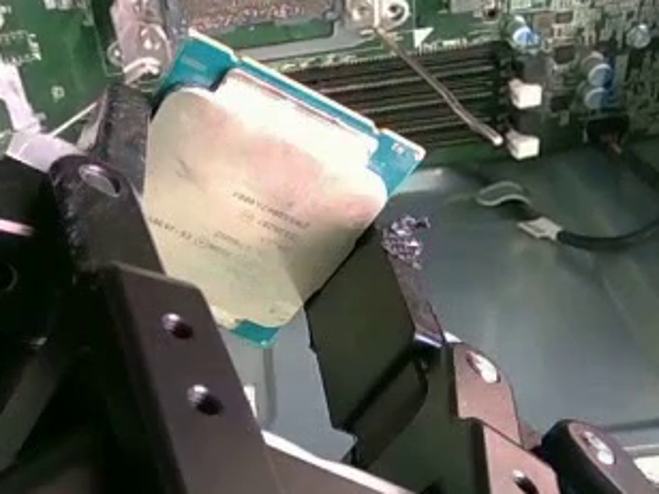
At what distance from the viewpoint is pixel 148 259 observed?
0.10 metres

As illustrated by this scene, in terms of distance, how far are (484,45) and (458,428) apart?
8.59 inches

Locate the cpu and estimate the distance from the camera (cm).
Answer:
(268, 210), 14.5 cm

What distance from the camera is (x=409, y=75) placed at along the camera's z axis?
11.97 inches

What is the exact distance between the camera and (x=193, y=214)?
14.5 cm

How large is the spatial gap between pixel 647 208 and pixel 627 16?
0.07m

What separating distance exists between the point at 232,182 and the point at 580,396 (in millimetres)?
139

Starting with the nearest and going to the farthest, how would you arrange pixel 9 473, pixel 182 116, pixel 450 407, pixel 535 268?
pixel 9 473, pixel 450 407, pixel 182 116, pixel 535 268

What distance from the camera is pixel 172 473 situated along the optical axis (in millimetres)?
68

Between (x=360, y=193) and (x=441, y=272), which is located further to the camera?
(x=441, y=272)

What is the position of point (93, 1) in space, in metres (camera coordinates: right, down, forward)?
(-0.079, -0.083, 0.275)

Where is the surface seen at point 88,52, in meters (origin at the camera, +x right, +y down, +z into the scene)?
(-0.083, -0.068, 0.284)

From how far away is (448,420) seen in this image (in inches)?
4.33

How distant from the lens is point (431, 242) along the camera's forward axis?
302mm

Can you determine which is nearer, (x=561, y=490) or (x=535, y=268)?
(x=561, y=490)

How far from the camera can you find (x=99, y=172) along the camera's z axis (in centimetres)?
11.0

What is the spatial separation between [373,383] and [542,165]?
0.21 m

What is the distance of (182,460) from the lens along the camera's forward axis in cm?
6.9
